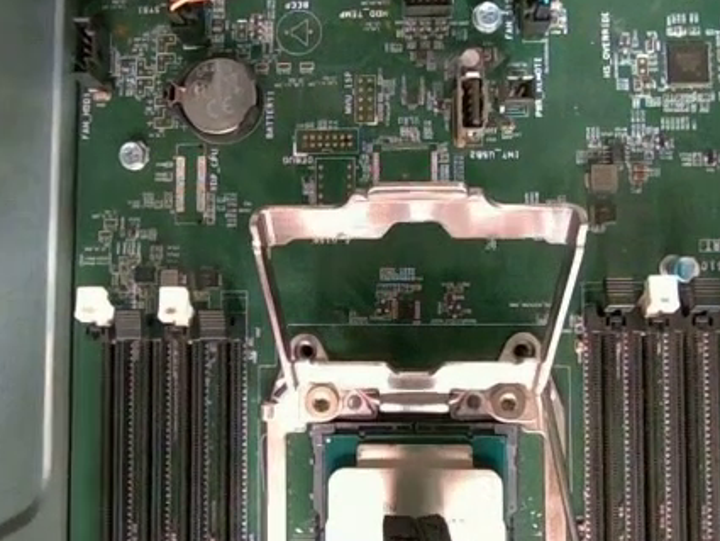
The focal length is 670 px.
Query: So how far away from us is the cpu cover seen at (415, 211) in this picture? [m] No need to be exact.
Result: 0.12m.
Query: Quick one: depth of the green motherboard seen at (387, 109)? [m] No need to be exact.
Result: 0.18m.
Query: How far off is the green motherboard seen at (387, 109) from the cpu cover seen at (415, 211)? [m] No need to be exact.
Result: 0.07m.
Query: Could you work out the distance between the spot at (610, 455) and the spot at (43, 90)? [m] No need to be exact.
Result: 0.17m.
